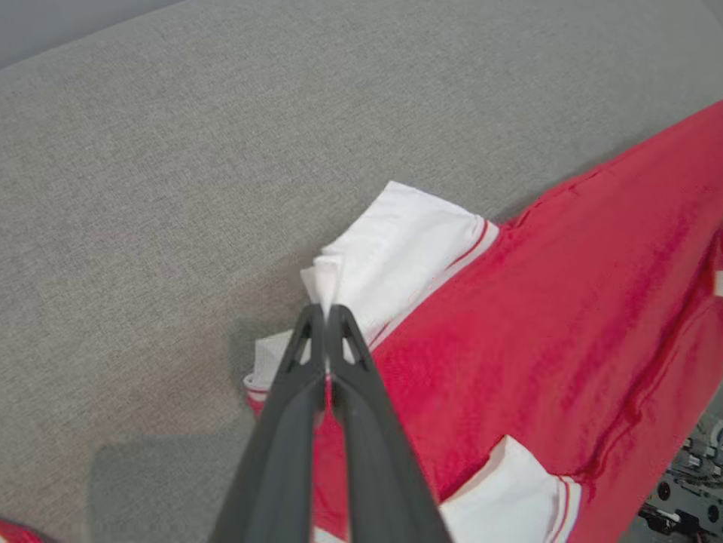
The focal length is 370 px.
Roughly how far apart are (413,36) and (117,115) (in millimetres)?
226

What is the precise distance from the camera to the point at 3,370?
0.16m

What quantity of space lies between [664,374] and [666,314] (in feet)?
0.15

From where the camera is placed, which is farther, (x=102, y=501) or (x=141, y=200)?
(x=141, y=200)

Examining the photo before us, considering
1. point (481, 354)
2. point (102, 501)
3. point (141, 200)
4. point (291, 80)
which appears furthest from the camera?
point (291, 80)

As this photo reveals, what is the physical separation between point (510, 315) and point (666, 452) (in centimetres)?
14.9

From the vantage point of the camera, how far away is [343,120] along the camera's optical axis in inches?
9.99

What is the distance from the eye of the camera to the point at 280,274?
209 millimetres

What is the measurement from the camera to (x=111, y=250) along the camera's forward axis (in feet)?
0.61

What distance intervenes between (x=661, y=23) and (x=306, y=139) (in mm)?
491

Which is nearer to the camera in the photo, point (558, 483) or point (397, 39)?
point (558, 483)

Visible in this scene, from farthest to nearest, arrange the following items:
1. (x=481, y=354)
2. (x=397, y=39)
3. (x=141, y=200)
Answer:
(x=397, y=39) > (x=481, y=354) > (x=141, y=200)

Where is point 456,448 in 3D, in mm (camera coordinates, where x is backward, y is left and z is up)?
(-207, -54, -100)

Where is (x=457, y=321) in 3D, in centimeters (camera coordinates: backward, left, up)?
(-22.7, -5.8, -3.1)

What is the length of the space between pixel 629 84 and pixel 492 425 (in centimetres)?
37.0

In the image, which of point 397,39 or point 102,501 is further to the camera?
point 397,39

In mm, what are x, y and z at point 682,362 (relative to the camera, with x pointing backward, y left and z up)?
(-275, -235, -66)

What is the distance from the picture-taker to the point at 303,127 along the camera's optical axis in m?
0.24

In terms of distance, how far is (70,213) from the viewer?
186 millimetres

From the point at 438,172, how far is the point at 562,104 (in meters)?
0.15

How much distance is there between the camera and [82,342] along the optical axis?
17.0 cm

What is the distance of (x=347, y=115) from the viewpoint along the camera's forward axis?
25.6 cm

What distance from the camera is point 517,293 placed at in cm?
24.5
